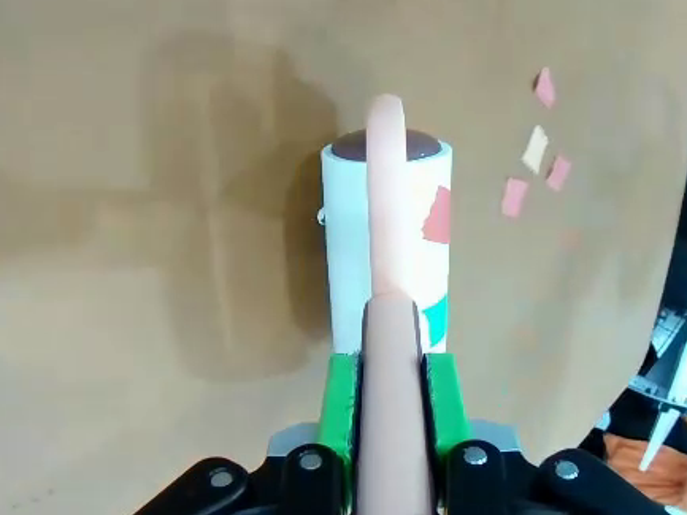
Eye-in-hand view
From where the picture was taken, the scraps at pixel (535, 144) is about 34 centimeters away.
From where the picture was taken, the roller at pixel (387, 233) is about 16 centimeters away.
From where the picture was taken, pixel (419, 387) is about 13 centimeters away.
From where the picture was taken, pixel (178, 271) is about 20 centimeters away.
